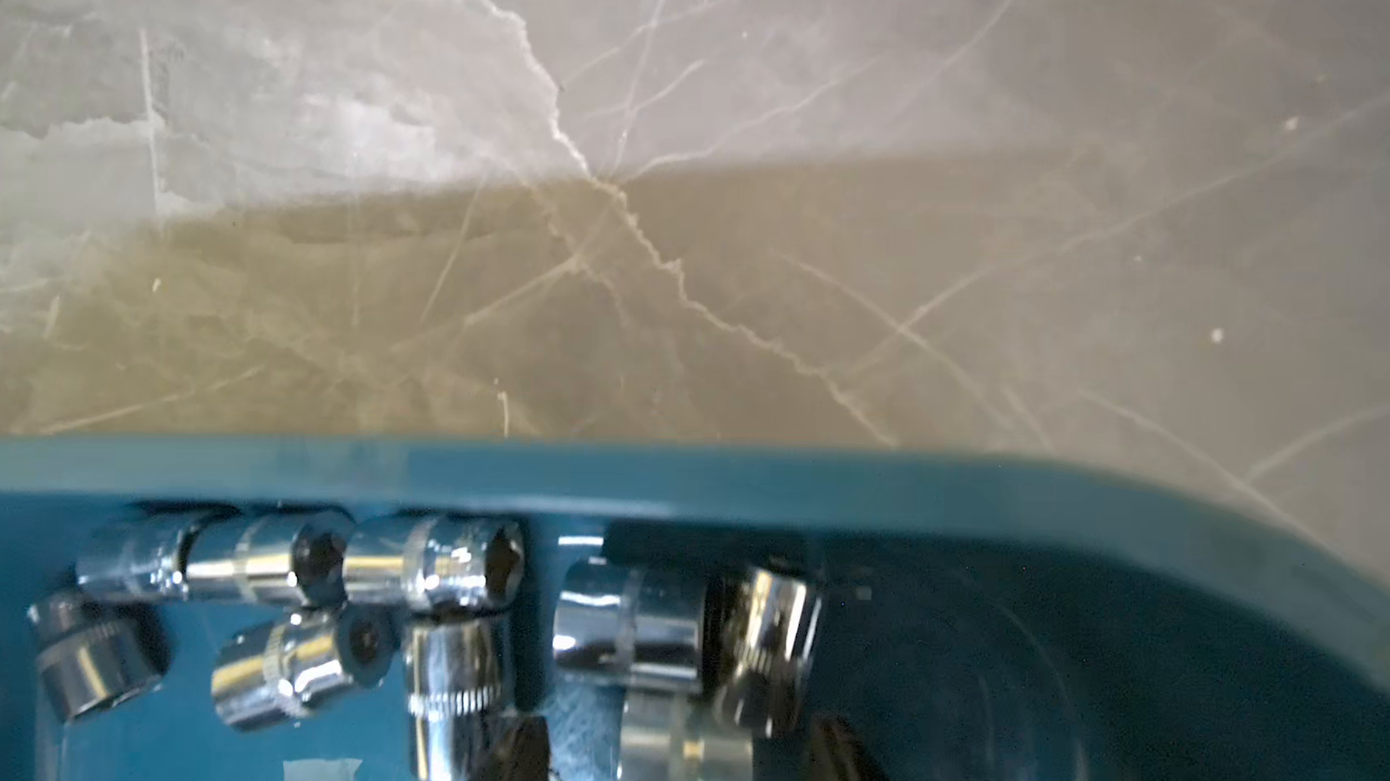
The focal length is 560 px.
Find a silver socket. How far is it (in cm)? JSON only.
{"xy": [430, 566], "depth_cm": 9.9}
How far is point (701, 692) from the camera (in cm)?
9.5
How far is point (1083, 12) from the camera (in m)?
0.10
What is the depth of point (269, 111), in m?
0.13
